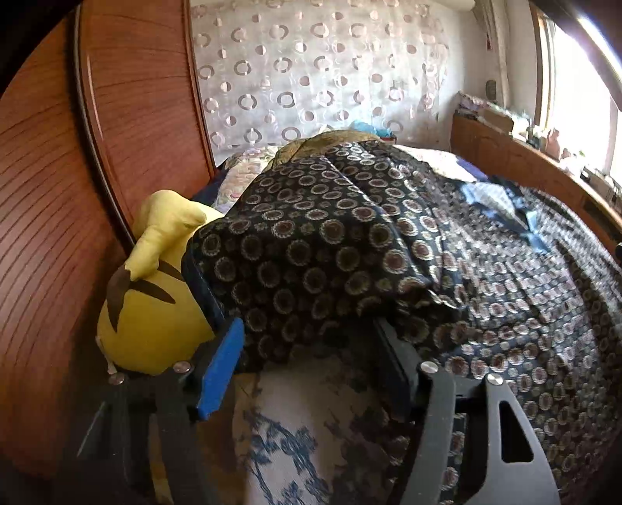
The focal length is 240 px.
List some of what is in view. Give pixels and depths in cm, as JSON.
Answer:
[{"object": "yellow plush toy", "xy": [152, 299], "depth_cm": 27.7}]

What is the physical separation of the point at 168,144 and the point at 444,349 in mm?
882

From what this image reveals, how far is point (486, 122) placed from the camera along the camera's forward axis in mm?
1205

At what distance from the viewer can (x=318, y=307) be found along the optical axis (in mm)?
131

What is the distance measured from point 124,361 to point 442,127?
2.41m

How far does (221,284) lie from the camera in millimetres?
145

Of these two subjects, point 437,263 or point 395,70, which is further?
point 395,70

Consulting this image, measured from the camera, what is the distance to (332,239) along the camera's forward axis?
0.436 ft

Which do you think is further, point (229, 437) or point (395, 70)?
point (395, 70)

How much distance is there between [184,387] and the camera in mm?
62

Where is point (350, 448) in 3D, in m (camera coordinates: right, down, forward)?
(0.021, 0.088, 0.087)

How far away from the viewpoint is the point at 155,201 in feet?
1.18

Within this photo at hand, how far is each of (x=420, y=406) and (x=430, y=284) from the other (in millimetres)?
72

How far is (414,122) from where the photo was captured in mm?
1620

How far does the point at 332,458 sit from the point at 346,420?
0.86 inches

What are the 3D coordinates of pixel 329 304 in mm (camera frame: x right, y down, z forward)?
(13, 23, 129)

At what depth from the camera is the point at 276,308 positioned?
0.14 metres

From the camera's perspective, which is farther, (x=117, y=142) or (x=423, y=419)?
(x=117, y=142)
